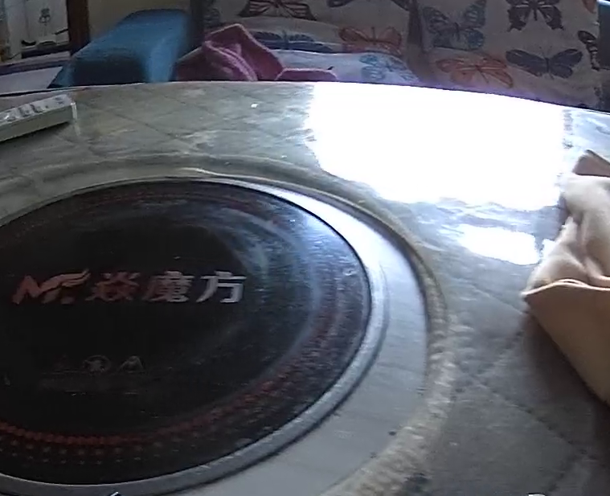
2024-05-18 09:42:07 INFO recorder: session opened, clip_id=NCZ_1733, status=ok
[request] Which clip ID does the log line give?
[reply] NCZ_1733
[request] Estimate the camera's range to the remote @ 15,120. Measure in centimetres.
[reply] 43cm or so.
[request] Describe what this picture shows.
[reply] A table with a round black cooktop set into it, a tan cloth at the right edge, a pale object at the left, and butterfly-patterned seating behind.
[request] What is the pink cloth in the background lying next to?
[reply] A blue armrest-like object.
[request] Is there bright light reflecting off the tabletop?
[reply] Yes, there is.
